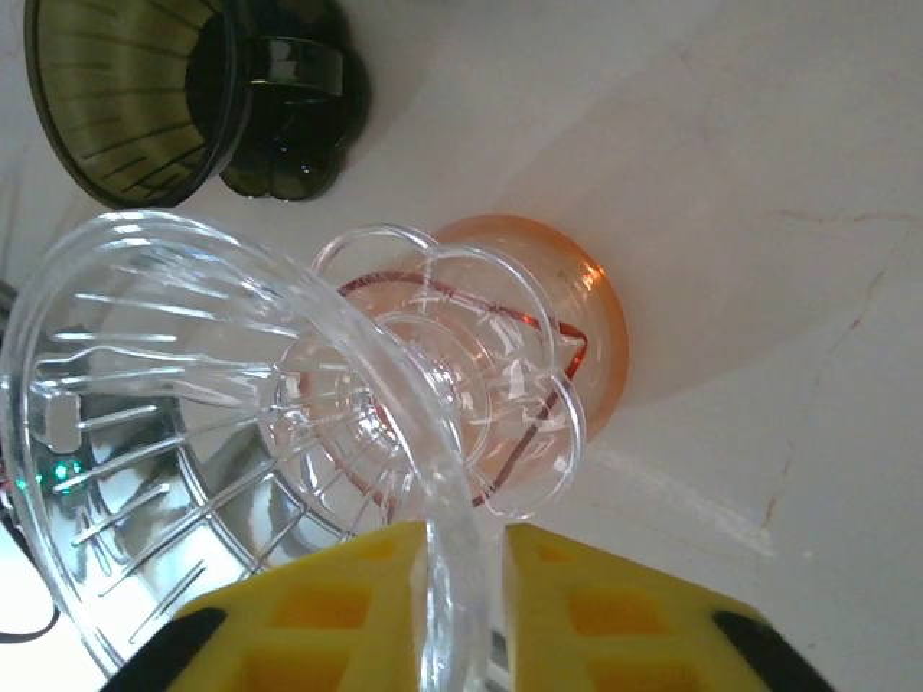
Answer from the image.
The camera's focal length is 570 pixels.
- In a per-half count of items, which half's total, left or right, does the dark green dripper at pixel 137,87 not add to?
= right
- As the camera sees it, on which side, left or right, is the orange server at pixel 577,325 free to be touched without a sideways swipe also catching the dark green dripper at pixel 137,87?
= right
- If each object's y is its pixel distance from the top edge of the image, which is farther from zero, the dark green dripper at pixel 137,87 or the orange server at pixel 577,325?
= the orange server
